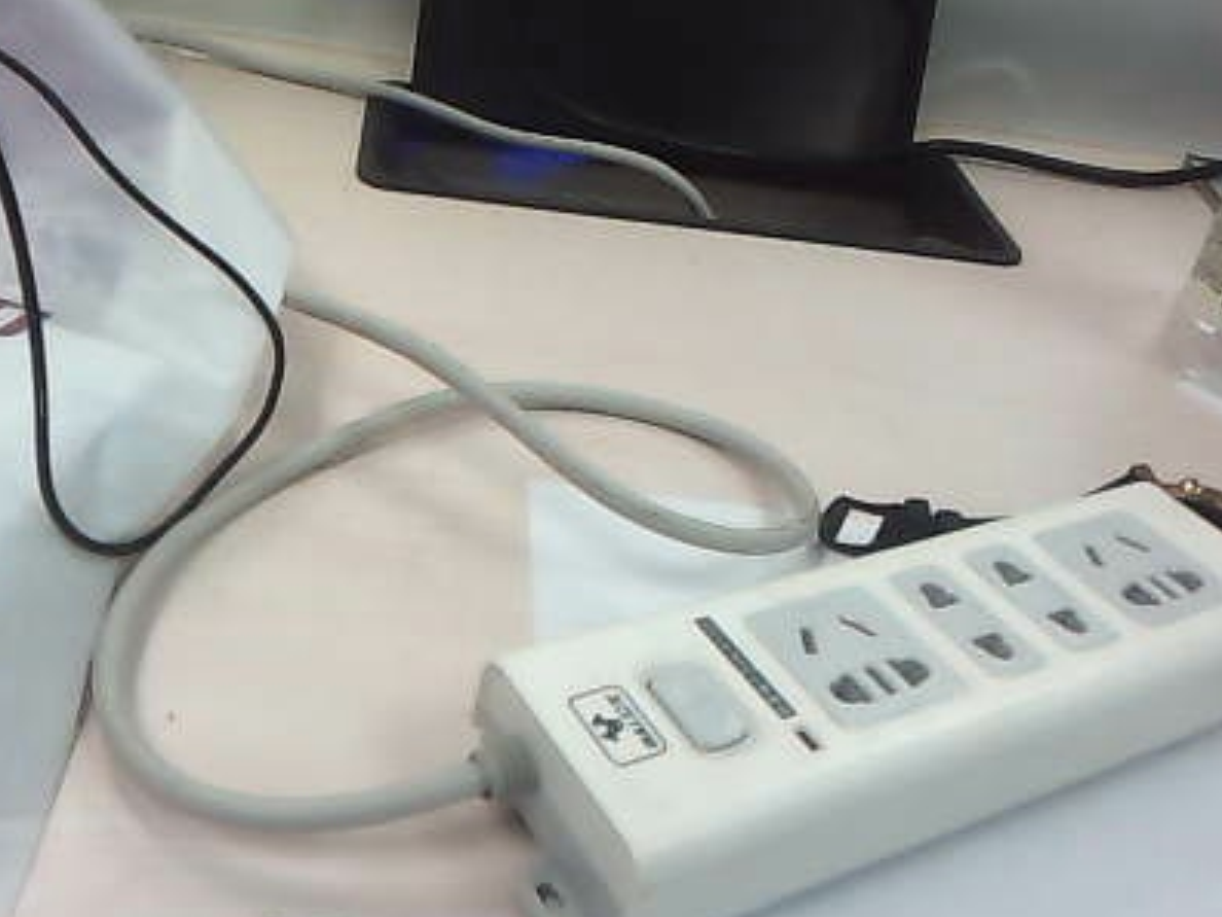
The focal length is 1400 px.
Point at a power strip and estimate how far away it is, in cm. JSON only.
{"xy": [723, 757], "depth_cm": 26.2}
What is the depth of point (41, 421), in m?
0.296
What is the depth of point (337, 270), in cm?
48.1
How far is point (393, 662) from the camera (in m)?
0.324
